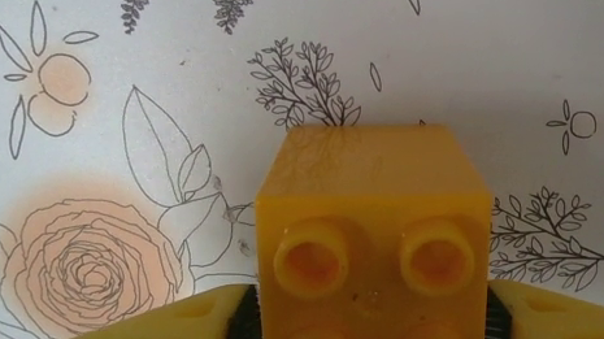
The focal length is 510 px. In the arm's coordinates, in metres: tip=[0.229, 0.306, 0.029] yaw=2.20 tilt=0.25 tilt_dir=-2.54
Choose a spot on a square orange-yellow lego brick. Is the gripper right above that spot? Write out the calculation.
Square orange-yellow lego brick: pixel (373, 192)
Spot straight below the gripper: (370, 305)
Error right in the image ≈ 0.001 m
Error up in the image ≈ 0.027 m
Image right, in the arm's axes = (cos(yaw), sin(yaw)) = (cos(2.20), sin(2.20)) = (-0.589, 0.808)
Image up, in the arm's axes = (-sin(yaw), cos(yaw)) = (-0.808, -0.589)
Move = error right × image right + error up × image up = 0.001 × (-0.589, 0.808) + 0.027 × (-0.808, -0.589) = (-0.022, -0.015) m
Goal = tip + move = (0.229, 0.306) + (-0.022, -0.015) = (0.207, 0.291) m
Length of the move = √((-0.022)² + (-0.015)²) = 0.027 m
Lined up (within 0.02 m)? 0.027 ≥ 0.02, so no
